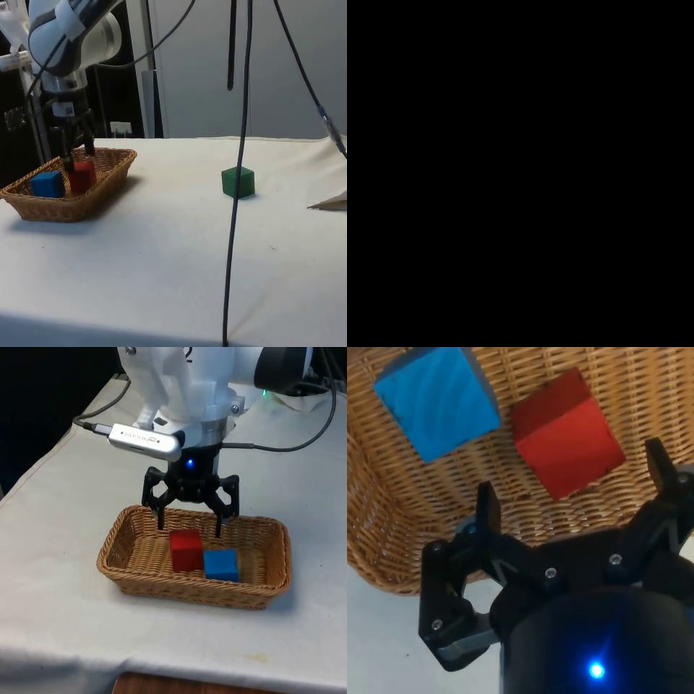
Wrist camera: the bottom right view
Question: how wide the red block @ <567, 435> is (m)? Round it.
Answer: 0.05 m

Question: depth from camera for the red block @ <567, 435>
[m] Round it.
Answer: 0.25 m

